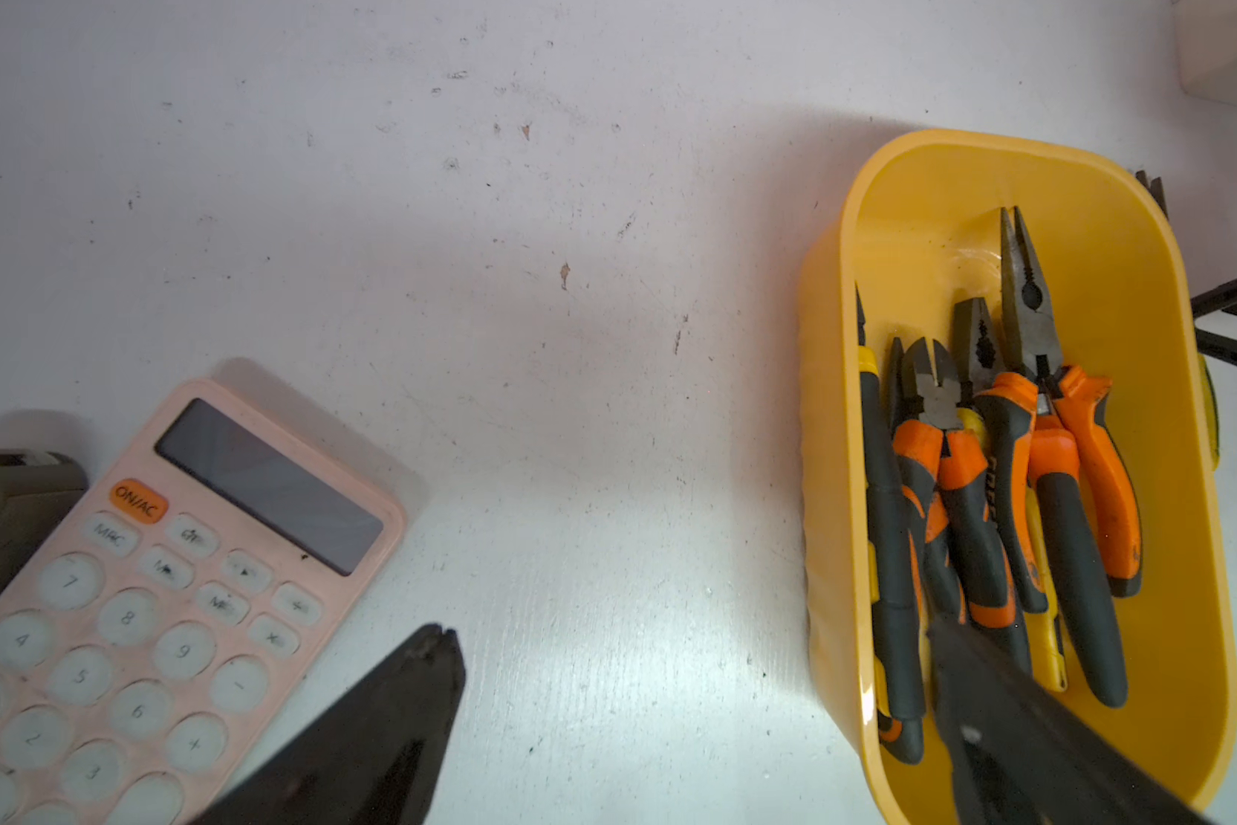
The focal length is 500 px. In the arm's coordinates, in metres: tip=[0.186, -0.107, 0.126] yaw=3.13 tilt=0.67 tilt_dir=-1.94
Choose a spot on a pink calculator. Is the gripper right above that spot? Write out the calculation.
Pink calculator: at (148, 641)
Spot straight below the gripper: (612, 545)
Offset right in the image ≈ -0.149 m
Offset up in the image ≈ -0.021 m
Image right, in the arm's axes = (cos(yaw), sin(yaw)) = (cos(3.13), sin(3.13)) = (-1.000, 0.012)
Image up, in the arm's axes = (-sin(yaw), cos(yaw)) = (-0.012, -1.000)
Move = offset right × image right + offset up × image up = -0.149 × (-1.000, 0.012) + (-0.021) × (-0.012, -1.000) = (0.149, 0.019) m
Target = tip + move = (0.186, -0.107) + (0.149, 0.019) = (0.335, -0.088) m
Length of the move = √(0.149² + 0.019²) = 0.150 m
Lined up (within 0.02 m)? 0.150 ≥ 0.02, so no
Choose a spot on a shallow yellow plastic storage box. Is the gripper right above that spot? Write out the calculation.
Shallow yellow plastic storage box: at (911, 244)
Spot straight below the gripper: (612, 545)
Offset right in the image ≈ 0.147 m
Offset up in the image ≈ 0.133 m
Image right, in the arm's axes = (cos(yaw), sin(yaw)) = (cos(3.13), sin(3.13)) = (-1.000, 0.012)
Image up, in the arm's axes = (-sin(yaw), cos(yaw)) = (-0.012, -1.000)
Move = offset right × image right + offset up × image up = 0.147 × (-1.000, 0.012) + 0.133 × (-0.012, -1.000) = (-0.149, -0.131) m
Target = tip + move = (0.186, -0.107) + (-0.149, -0.131) = (0.037, -0.238) m
Length of the move = √((-0.149)² + (-0.131)²) = 0.198 m
Lined up (within 0.02 m)? 0.198 ≥ 0.02, so no
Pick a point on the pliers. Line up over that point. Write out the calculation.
Pliers: at (1070, 436)
Spot straight below the gripper: (612, 545)
Offset right in the image ≈ 0.193 m
Offset up in the image ≈ 0.041 m
Image right, in the arm's axes = (cos(yaw), sin(yaw)) = (cos(3.13), sin(3.13)) = (-1.000, 0.012)
Image up, in the arm's axes = (-sin(yaw), cos(yaw)) = (-0.012, -1.000)
Move = offset right × image right + offset up × image up = 0.193 × (-1.000, 0.012) + 0.041 × (-0.012, -1.000) = (-0.193, -0.039) m
Target = tip + move = (0.186, -0.107) + (-0.193, -0.039) = (-0.007, -0.146) m
Length of the move = √((-0.193)² + (-0.039)²) = 0.197 m
Already lined up (within 0.02 m)? 0.197 ≥ 0.02, so no
